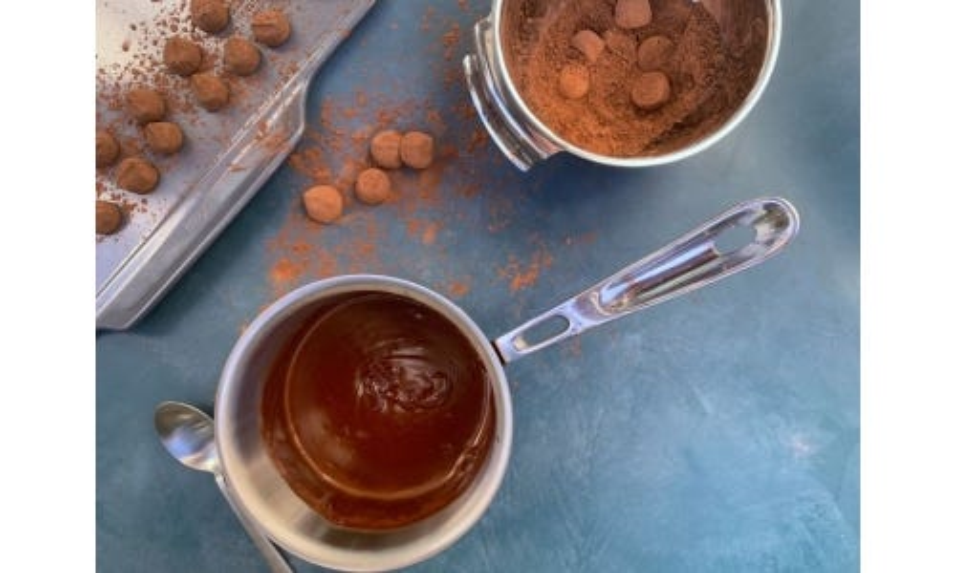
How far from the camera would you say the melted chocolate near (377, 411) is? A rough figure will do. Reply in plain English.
In camera coordinates, the melted chocolate near (377, 411) has a depth of 73 centimeters.

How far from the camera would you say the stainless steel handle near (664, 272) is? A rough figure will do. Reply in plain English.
In camera coordinates, the stainless steel handle near (664, 272) has a depth of 73 centimeters.

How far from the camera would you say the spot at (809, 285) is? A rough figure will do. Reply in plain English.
In camera coordinates, the spot at (809, 285) has a depth of 81 centimeters.

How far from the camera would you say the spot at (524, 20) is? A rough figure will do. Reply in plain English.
In camera coordinates, the spot at (524, 20) has a depth of 76 centimeters.

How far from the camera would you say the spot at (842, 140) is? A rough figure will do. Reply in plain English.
In camera coordinates, the spot at (842, 140) has a depth of 80 centimeters.

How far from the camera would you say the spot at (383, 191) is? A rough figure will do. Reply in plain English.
In camera coordinates, the spot at (383, 191) has a depth of 79 centimeters.

